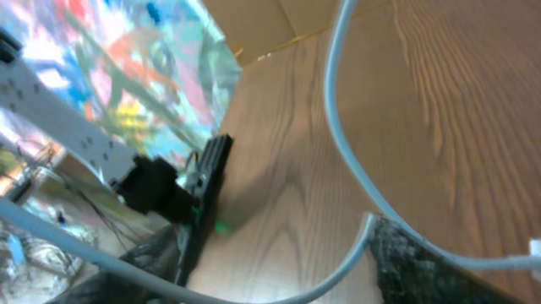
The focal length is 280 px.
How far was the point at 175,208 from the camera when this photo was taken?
18.20 inches

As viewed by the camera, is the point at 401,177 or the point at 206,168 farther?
the point at 206,168

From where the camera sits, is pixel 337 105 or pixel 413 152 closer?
pixel 413 152

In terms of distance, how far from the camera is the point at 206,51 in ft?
2.97

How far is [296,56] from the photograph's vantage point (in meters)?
0.75

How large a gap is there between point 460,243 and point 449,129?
162 millimetres

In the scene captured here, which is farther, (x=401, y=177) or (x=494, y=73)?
(x=494, y=73)

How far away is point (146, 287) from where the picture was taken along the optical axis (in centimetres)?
7.3

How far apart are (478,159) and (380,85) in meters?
0.22

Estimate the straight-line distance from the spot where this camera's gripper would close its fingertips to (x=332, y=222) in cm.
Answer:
29.9

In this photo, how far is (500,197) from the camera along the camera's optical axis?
29.1 cm

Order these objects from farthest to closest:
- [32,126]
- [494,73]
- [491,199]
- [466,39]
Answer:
[466,39]
[494,73]
[32,126]
[491,199]

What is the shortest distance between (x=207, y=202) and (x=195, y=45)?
0.59 m

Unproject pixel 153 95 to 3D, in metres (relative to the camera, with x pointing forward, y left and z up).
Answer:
(1.091, 0.456, 0.222)

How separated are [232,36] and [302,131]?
478 millimetres

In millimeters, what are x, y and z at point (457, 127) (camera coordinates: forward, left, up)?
(368, -257, 31)

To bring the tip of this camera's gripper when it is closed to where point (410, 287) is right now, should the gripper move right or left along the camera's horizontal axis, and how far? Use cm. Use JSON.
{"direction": "right", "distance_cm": 3.3}

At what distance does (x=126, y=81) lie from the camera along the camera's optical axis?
1062 millimetres

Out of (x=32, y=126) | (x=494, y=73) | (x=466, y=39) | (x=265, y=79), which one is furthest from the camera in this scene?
(x=265, y=79)

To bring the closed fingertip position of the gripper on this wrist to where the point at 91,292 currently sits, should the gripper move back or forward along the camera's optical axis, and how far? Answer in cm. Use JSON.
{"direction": "back", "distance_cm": 3.6}

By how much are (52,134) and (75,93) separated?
38.31 inches

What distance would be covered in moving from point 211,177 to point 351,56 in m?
0.40

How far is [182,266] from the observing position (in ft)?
1.44

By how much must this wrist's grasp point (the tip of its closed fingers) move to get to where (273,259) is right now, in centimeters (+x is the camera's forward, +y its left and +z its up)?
(28.9, -0.8, -11.8)

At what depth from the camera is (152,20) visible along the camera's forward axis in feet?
2.83

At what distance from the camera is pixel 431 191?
333 millimetres

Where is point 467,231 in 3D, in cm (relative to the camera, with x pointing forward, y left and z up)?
(28.6, -21.1, -8.6)
